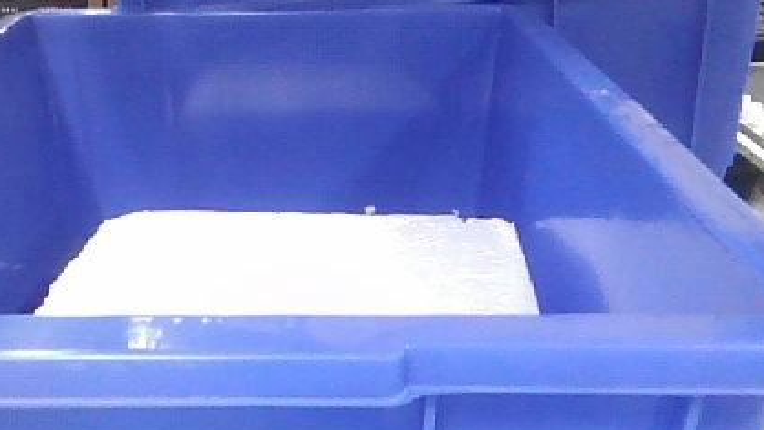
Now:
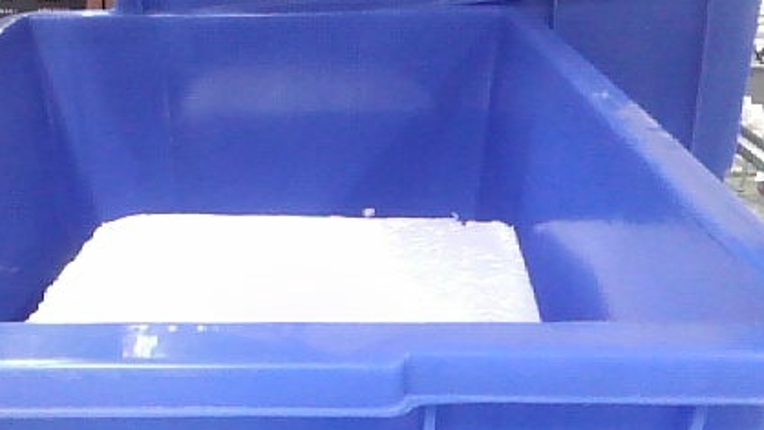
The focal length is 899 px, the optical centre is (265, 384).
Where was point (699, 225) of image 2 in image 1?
[696, 221]
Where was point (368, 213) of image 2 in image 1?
[369, 210]
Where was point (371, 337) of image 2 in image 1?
[373, 329]
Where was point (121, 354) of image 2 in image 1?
[127, 345]
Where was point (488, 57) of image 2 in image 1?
[489, 56]
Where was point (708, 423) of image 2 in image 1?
[704, 414]
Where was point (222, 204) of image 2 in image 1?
[223, 201]
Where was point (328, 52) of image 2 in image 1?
[329, 50]
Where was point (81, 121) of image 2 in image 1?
[84, 119]
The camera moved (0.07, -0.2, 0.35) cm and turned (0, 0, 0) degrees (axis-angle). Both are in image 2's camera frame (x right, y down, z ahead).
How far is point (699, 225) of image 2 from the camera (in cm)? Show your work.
Same point in image 1: (696, 221)
Lens distortion: small
Without the rotation = (696, 221) rotated by (0, 0, 0) degrees = (696, 221)
Shift in y = 221 - 225 = -4 px, too small to triangulate
Estimated depth: about 27.7 cm
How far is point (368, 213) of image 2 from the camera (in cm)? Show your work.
Same point in image 1: (369, 210)
Lens distortion: small
Without the rotation = (369, 210) rotated by (0, 0, 0) degrees = (369, 210)
Shift in y = 210 - 213 = -3 px, too small to triangulate
Estimated depth: about 66.7 cm
